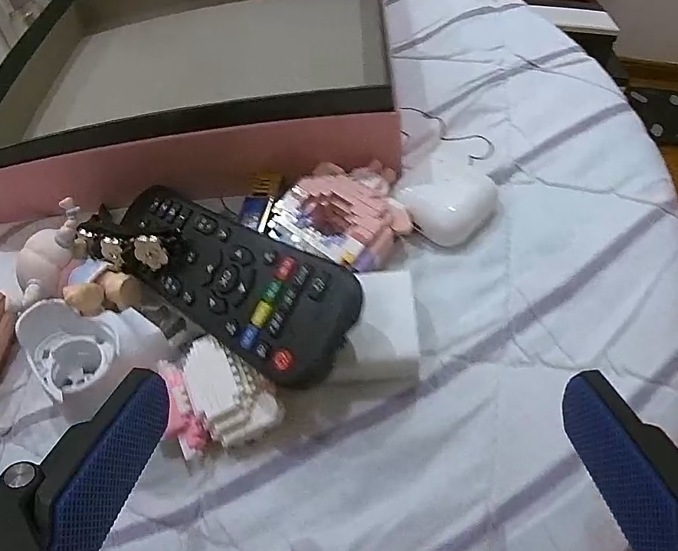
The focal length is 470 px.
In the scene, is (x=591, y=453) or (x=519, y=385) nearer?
(x=591, y=453)

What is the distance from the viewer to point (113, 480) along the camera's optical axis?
82 mm

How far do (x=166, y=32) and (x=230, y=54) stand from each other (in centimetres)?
8.3

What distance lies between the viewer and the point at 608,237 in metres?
0.200

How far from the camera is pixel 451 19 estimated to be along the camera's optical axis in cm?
29.8

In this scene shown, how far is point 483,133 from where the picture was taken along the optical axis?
0.241m

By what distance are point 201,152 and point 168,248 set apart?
0.173 ft

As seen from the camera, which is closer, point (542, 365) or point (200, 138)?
point (542, 365)

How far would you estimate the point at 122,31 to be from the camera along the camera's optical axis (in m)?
0.347

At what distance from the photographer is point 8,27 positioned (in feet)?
2.798

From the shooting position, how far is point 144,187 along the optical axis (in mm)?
235

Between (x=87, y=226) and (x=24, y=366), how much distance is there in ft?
0.267

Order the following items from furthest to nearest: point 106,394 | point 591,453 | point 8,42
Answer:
point 8,42 → point 106,394 → point 591,453

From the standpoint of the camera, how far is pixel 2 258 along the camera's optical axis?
0.238 metres

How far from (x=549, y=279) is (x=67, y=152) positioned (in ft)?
0.797

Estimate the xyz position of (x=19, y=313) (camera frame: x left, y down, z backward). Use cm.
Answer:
(16.2, 2.2, -20.1)

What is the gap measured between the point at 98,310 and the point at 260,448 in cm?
8.9

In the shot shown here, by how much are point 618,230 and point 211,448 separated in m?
0.209

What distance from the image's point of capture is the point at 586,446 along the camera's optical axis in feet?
0.305

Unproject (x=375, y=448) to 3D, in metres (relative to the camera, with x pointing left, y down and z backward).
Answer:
(-0.013, 0.065, -0.169)

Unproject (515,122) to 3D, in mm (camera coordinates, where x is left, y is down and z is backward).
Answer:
(-98, -85, -242)

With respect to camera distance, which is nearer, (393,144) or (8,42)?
(393,144)

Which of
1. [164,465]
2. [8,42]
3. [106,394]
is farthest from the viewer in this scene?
[8,42]
